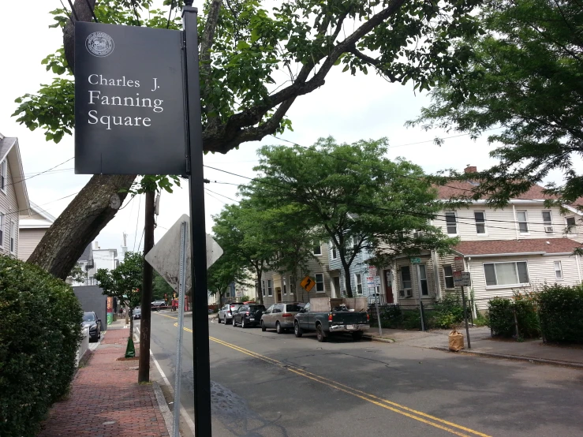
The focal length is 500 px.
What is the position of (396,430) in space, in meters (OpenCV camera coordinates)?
(1.53, 3.08, 7.32)

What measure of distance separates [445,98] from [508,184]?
290 cm

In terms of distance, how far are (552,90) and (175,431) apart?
1045 centimetres

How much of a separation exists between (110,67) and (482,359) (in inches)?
512

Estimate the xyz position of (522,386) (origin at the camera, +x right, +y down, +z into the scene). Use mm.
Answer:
(4649, 3372, 10117)

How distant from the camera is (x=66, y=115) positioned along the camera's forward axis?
8688 mm

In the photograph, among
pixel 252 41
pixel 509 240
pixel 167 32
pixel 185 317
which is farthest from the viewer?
pixel 185 317

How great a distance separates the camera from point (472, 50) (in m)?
12.1

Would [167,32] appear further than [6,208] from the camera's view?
No

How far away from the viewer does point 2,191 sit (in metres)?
24.1

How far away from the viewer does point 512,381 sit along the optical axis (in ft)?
34.9

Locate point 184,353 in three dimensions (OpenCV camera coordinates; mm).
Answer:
(-4446, 5607, 20844)

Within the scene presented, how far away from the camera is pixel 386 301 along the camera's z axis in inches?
1241

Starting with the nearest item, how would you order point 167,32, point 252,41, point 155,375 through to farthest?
point 167,32 → point 252,41 → point 155,375

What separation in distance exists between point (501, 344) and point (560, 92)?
8.81 metres

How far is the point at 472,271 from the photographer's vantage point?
2617 centimetres

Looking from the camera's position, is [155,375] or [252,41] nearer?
[252,41]

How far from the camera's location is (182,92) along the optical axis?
521cm

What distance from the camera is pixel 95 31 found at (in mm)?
5020

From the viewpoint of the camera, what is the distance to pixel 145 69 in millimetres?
5105

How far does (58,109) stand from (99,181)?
1.87 m

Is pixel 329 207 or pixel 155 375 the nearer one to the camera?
pixel 155 375

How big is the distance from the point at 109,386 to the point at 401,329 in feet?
49.8
